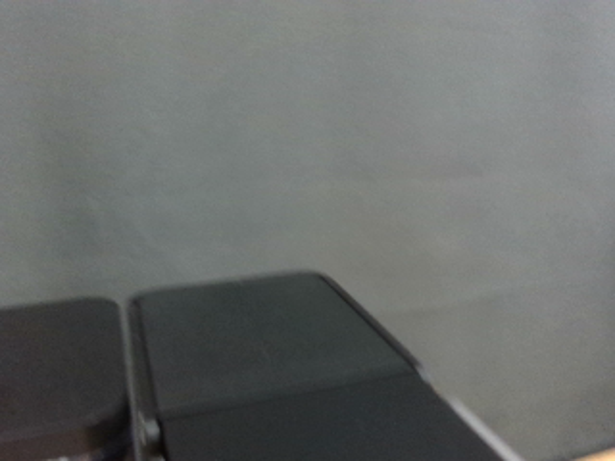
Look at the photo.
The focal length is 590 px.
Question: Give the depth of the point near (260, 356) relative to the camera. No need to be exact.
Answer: Approx. 0.27 m.

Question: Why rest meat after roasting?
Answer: Resting helps the meat keep more of its juices when it is cut.

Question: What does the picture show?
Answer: A blurry close view shows the tops of dark, boxy shapes with rounded corners in front of a plain grey surface.

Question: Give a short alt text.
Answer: Dark boxy shapes against grey

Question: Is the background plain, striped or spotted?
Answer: Plain

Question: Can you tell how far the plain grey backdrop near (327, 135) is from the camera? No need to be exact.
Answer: Approx. 0.53 m.

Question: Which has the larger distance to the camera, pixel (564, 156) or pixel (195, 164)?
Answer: Pixel (564, 156).

